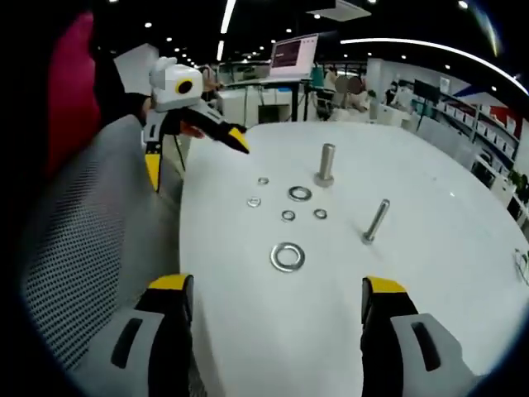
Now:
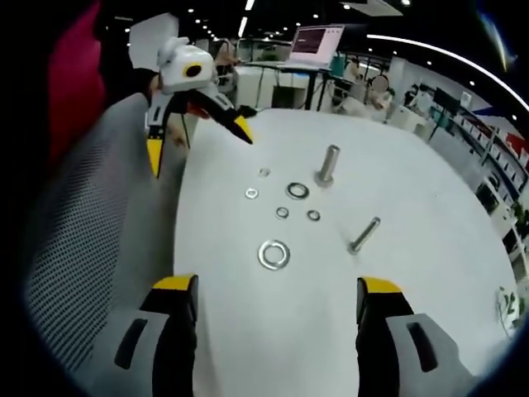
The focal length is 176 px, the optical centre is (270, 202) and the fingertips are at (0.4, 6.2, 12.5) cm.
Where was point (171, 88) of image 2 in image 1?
[164, 106]
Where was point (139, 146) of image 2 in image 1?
[136, 165]
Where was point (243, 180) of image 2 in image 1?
[243, 191]
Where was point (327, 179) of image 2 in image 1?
[327, 177]
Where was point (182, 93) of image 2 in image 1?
[175, 111]
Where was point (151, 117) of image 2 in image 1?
[147, 134]
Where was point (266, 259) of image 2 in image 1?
[279, 262]
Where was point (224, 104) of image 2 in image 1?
[216, 119]
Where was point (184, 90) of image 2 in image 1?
[177, 108]
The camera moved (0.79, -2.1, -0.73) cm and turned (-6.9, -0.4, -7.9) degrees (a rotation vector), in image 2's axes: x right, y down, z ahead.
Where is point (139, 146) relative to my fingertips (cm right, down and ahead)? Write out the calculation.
Same point in image 1: (136, 165)
Lens distortion: significant, but it mostly cancels in the depth
With the camera's turn undone = (136, 165) rotated by (6.9, 0.4, 7.9) degrees = (141, 124)
Shift in y = 124 − 146 = -22 px
Pixels from centre = 124 − 202 = -78 px
Depth = (focal length × move down − pixels from centre × move ahead) / shift = (176 × (-2.1) − (-78) × (-0.73)) / (-22) = (-369.6 − 56.94) / (-22) = -426.54 / (-22) = 19.4 cm
Right of the camera ≈ -19.1 cm
Down from the camera ≈ -8.1 cm
From the fingertips = (right, down, depth) − fingertips = (-19.1, -8.1, 19.4) − (0.4, 6.2, 12.5) = (-19.5, -14.3, 6.9) cm
Between the fingers? no
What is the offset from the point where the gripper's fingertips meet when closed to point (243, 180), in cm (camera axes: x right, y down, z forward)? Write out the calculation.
Same point in image 1: (243, 191)
Lens distortion: small
With the camera's turn undone = (243, 191) rotated by (6.9, 0.4, 7.9) degrees = (247, 166)
Shift in y = 166 − 180 = -14 px
Pixels from centre = 166 − 202 = -36 px
Depth = (focal length × move down − pixels from centre × move ahead) / shift = (176 × (-2.1) − (-36) × (-0.73)) / (-14) = (-369.6 − 26.28) / (-14) = -395.88 / (-14) = 28.3 cm
Right of the camera = (x − centre x) × depth / focal length = (243 − 270) × 28.3 / 176 = -4.3 cm
Down from the camera = (y − centre y) × depth / focal length = (180 − 202) × 28.3 / 176 = -3.5 cm
From the fingertips = (right, down, depth) − fingertips = (-4.3, -3.5, 28.3) − (0.4, 6.2, 12.5) = (-4.7, -9.7, 15.8) cm
Between the fingers? no
